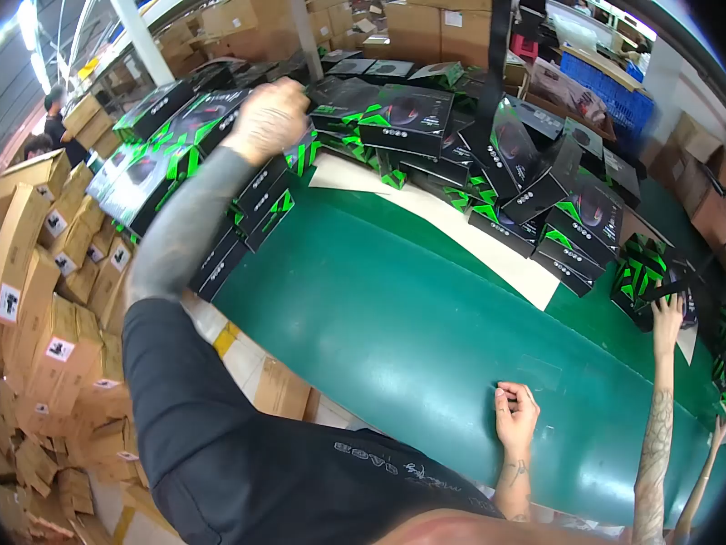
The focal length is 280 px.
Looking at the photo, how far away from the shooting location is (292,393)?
0.967m

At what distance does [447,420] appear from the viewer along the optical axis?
419 mm

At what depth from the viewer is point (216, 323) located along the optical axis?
1.357 metres

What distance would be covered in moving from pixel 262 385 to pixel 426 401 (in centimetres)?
75.5

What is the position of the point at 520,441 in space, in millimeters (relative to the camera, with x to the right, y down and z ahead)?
(252, 262, 327)

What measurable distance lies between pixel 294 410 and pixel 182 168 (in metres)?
0.922

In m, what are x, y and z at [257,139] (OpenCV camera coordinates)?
(-0.140, -0.180, 0.325)

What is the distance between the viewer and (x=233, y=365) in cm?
116.4

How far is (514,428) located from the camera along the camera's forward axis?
336 mm

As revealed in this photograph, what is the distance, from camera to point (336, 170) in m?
0.712

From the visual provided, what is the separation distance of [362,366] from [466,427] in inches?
8.74

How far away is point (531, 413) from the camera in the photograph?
1.122ft

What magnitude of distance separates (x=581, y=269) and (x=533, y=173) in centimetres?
22.0

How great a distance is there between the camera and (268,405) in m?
0.925

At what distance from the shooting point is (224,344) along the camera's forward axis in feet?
4.024

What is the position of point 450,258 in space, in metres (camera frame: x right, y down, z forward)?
(0.180, -0.030, 0.556)
